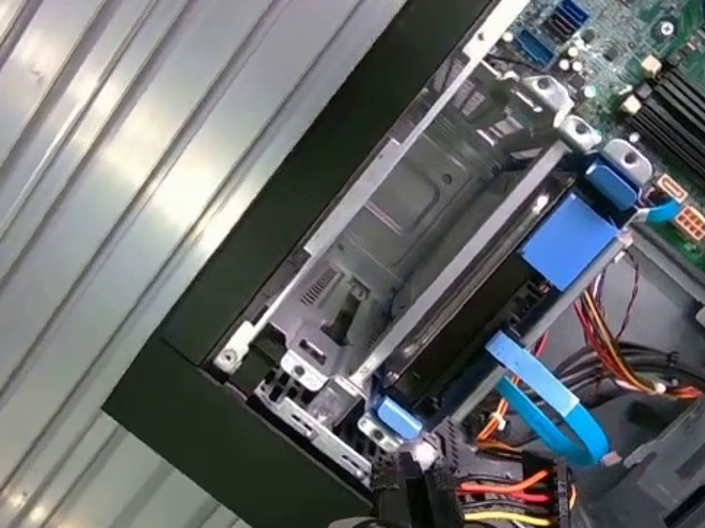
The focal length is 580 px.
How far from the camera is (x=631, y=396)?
1.134ft

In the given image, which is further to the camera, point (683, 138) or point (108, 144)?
point (108, 144)

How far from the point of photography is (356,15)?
0.332 m

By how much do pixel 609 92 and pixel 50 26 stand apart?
0.327 metres

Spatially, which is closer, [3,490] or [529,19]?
[529,19]

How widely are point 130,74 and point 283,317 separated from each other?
0.725 ft

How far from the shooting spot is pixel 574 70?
30.3 centimetres

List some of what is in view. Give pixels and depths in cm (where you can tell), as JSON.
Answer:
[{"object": "disk", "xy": [479, 306], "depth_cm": 19.6}, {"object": "thin blue cable", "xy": [552, 400]}]

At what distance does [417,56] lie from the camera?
0.166 meters

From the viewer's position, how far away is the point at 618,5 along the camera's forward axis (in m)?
0.298

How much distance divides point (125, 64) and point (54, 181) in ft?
0.285

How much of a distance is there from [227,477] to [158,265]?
205 mm

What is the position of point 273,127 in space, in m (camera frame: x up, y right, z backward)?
(0.082, -0.047, -0.347)

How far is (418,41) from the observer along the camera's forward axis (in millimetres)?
165

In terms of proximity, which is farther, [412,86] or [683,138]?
[683,138]

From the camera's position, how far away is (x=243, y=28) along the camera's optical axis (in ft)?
1.115

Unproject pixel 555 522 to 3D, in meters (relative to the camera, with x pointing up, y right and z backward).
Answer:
(-0.078, 0.061, -0.168)

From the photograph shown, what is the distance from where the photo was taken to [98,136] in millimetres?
360
